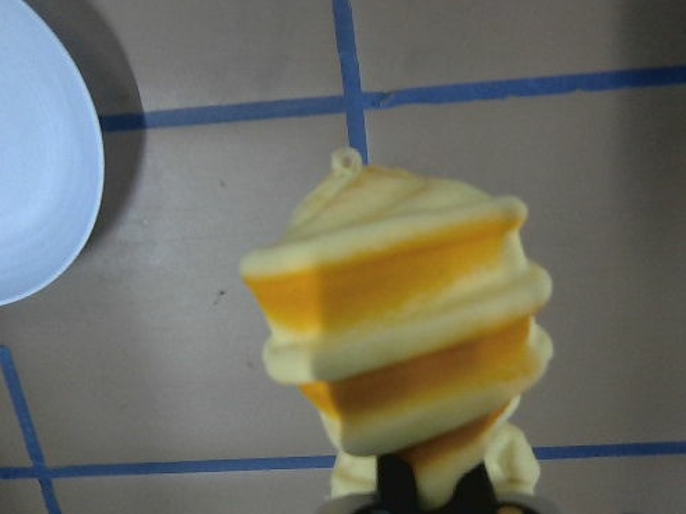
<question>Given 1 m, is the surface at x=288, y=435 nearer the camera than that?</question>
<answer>Yes</answer>
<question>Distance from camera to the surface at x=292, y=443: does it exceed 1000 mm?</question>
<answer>No</answer>
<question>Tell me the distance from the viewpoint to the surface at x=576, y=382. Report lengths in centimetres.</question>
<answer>Maybe 41.0 cm.</answer>
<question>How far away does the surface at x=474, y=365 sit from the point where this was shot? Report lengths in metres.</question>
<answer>0.125 m or so.</answer>
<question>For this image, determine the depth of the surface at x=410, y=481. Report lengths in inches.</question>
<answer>5.2 in.</answer>
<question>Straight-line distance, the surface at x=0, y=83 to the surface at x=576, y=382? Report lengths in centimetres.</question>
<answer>About 38.5 cm.</answer>
